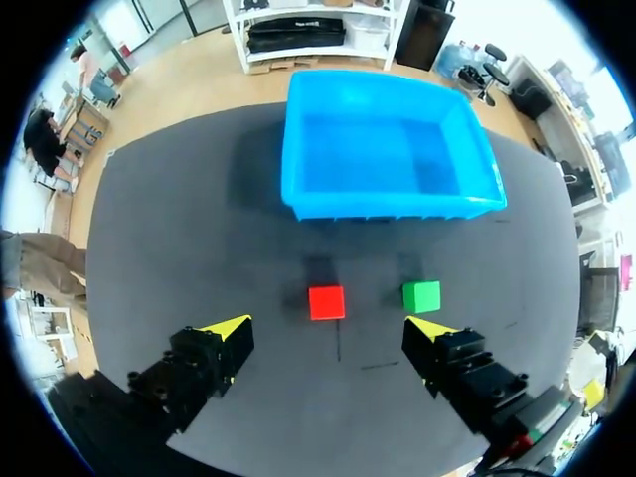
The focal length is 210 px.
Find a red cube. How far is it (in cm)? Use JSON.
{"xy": [325, 298], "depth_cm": 18.0}
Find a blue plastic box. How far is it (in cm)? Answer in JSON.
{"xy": [379, 144], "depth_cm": 23.6}
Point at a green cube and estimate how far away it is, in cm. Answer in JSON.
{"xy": [420, 295], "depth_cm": 18.2}
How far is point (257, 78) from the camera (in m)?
1.14
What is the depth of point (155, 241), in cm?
20.3
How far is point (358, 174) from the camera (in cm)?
22.9
